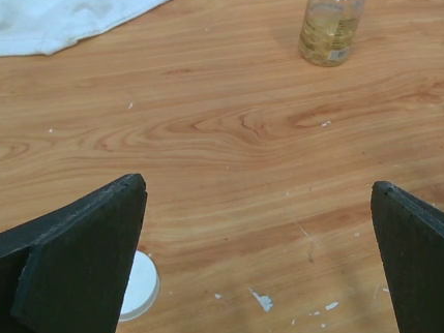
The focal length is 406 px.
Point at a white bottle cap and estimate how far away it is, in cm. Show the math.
Location: (137, 284)
Edge pixels: (135, 318), (150, 258)
Size in the image = sqrt((150 - 135)^2 + (318 - 258)^2) = 62 px
Physical size: about 3.4 cm
Depth = focal length * physical size / size in the image = 406 * 3.4 / 62 = 22.3 cm
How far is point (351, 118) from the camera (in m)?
0.35
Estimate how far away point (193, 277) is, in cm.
25.2
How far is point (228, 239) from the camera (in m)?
0.27
